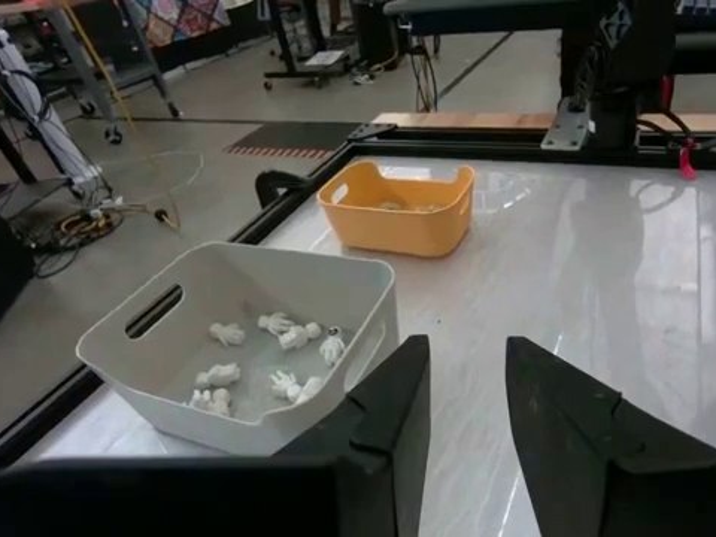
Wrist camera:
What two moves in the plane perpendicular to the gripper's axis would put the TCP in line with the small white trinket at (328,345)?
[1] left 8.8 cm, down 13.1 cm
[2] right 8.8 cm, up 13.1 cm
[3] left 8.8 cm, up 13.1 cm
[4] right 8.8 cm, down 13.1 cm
[1]
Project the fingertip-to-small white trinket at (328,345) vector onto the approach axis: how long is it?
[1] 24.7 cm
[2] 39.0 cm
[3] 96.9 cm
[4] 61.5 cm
[1]
